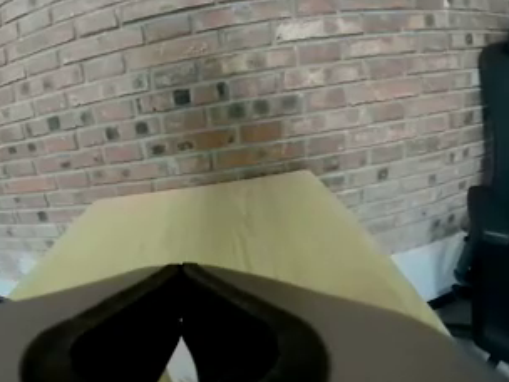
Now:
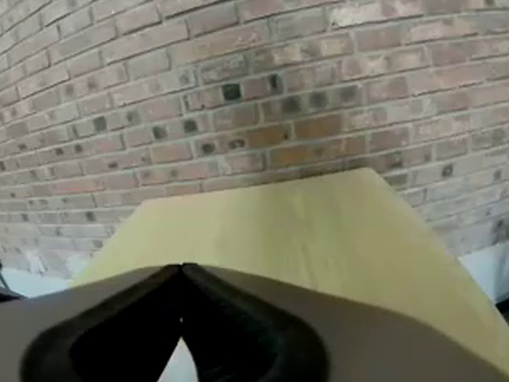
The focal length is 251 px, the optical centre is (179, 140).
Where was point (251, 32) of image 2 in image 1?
[203, 42]
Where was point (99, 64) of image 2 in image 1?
[56, 64]
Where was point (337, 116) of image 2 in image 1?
[278, 122]
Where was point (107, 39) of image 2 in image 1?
[65, 40]
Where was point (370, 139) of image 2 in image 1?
[309, 144]
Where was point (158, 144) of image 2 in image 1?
[110, 145]
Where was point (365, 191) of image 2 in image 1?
[306, 192]
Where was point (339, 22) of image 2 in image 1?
[283, 36]
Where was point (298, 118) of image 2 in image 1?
[243, 123]
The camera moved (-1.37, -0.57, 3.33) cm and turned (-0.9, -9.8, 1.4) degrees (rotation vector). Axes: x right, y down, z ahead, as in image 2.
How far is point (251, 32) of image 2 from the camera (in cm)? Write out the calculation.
Same point in image 1: (203, 42)
Lens distortion: too large to triangulate
Depth by eye ≈ 53.4 cm
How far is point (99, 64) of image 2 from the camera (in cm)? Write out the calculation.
Same point in image 1: (56, 64)
Lens distortion: too large to triangulate
Depth by eye ≈ 65.9 cm
